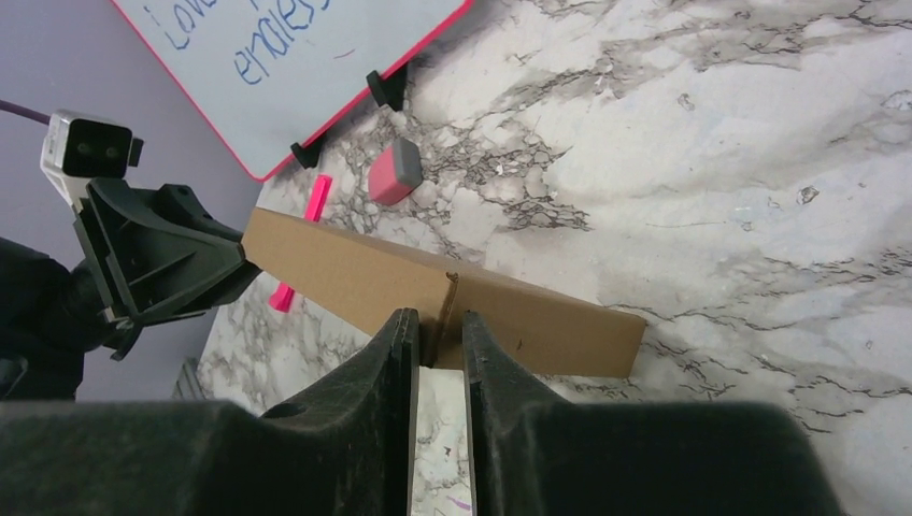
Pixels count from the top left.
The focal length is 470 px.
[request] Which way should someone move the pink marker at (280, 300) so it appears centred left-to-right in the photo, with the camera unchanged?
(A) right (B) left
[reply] (A) right
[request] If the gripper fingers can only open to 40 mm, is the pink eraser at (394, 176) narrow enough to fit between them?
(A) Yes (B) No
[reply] (B) No
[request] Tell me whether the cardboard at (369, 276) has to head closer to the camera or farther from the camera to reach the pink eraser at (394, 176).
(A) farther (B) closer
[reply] (A) farther
